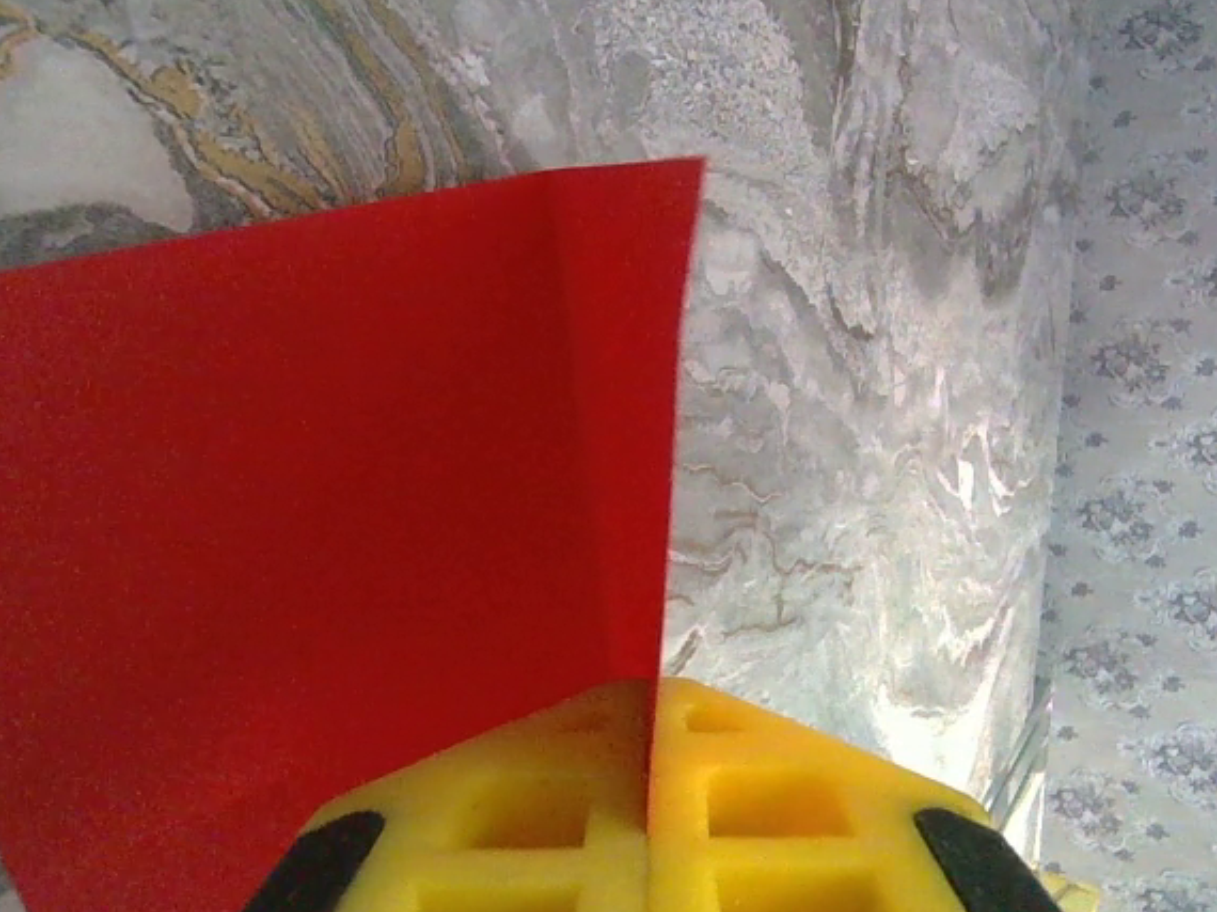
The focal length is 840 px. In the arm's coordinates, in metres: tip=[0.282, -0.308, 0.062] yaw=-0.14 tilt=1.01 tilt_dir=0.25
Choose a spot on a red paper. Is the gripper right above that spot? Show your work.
Red paper: at (306, 494)
Where the gripper would land: (387, 639)
Offset right in the image ≈ -0.011 m
Offset up in the image ≈ 0.023 m
Image right, in the arm's axes = (cos(yaw), sin(yaw)) = (cos(-0.14), sin(-0.14)) = (0.990, -0.140)
Image up, in the arm's axes = (-sin(yaw), cos(yaw)) = (0.140, 0.990)
Move = offset right · image right + offset up · image up = -0.011 · (0.990, -0.140) + 0.023 · (0.140, 0.990) = (-0.008, 0.024) m
New position = tip + move = (0.282, -0.308) + (-0.008, 0.024) = (0.274, -0.284) m
Distance to move = √((-0.008)² + 0.024²) = 0.025 m
Lined up (within 0.02 m)? 0.025 ≥ 0.02, so no
